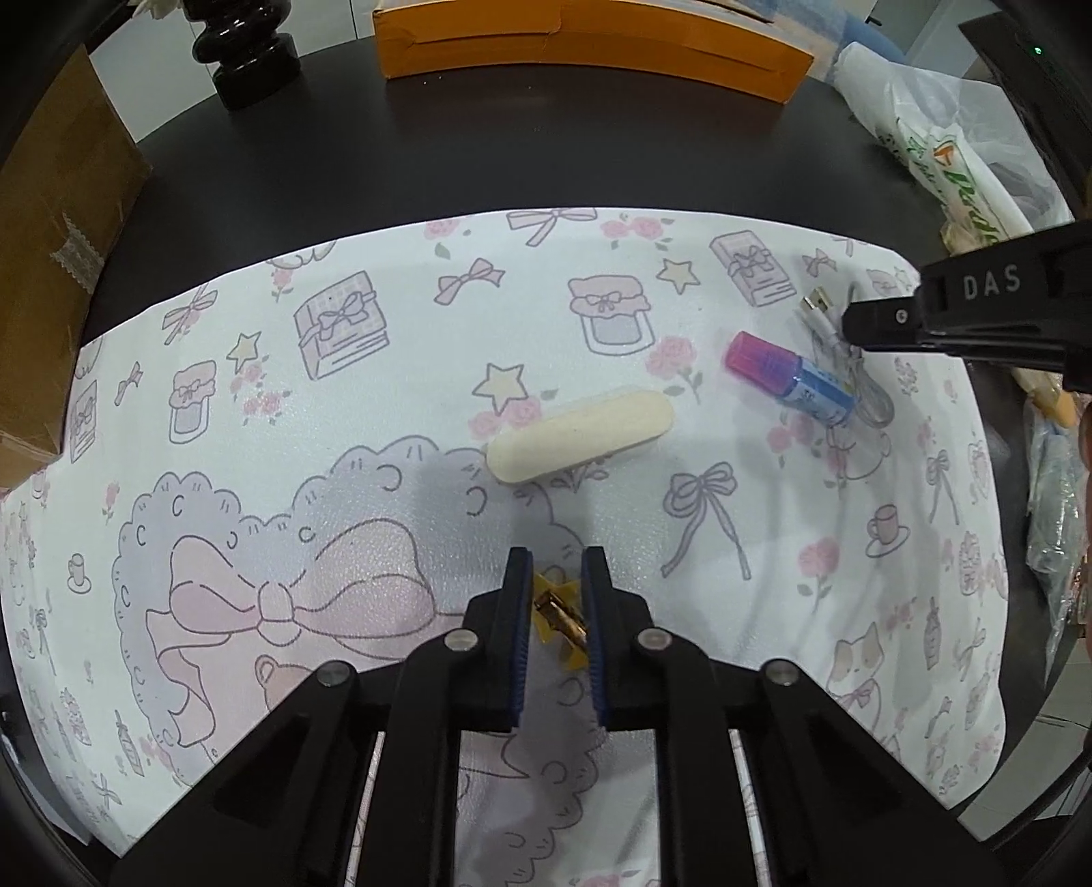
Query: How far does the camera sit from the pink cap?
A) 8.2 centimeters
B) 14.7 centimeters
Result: B
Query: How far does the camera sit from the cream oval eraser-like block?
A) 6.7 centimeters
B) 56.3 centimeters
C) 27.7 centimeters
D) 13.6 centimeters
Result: D
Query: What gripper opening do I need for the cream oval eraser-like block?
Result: 1.8 centimeters.
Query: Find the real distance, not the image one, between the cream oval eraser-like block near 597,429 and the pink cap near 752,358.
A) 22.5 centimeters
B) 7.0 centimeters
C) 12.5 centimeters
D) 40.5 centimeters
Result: B
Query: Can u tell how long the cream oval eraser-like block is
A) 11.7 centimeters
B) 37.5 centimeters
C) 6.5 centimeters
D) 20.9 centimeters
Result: C
